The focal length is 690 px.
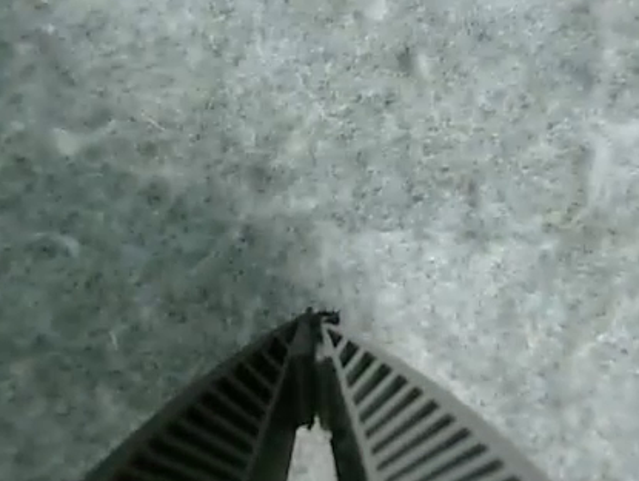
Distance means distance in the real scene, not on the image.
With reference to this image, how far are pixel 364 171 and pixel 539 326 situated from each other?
0.046 metres

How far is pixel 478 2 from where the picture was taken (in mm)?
140

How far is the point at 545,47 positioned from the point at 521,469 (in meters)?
0.089

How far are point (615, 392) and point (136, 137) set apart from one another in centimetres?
10.6

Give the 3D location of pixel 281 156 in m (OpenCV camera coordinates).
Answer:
(-0.008, -0.017, 0.137)

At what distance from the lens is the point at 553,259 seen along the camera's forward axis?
0.448 ft

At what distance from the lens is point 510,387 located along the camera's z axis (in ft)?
0.442

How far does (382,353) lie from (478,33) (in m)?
0.070

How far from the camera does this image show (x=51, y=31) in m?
0.139

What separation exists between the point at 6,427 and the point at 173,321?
36mm

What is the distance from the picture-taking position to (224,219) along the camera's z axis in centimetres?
13.6

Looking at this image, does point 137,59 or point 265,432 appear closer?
point 265,432

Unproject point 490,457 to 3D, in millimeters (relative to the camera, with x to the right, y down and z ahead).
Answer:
(22, 28, 89)

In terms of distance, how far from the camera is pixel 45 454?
0.133 m

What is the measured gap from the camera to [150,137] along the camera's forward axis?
138 mm

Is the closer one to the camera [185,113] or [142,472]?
[142,472]

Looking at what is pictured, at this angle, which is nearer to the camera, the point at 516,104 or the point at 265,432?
the point at 265,432

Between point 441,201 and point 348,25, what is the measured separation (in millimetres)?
40

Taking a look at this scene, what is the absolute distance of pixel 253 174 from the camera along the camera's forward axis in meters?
0.137

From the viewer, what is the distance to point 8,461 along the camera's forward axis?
13.3 centimetres

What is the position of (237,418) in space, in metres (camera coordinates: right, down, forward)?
(-0.012, 0.026, 0.104)
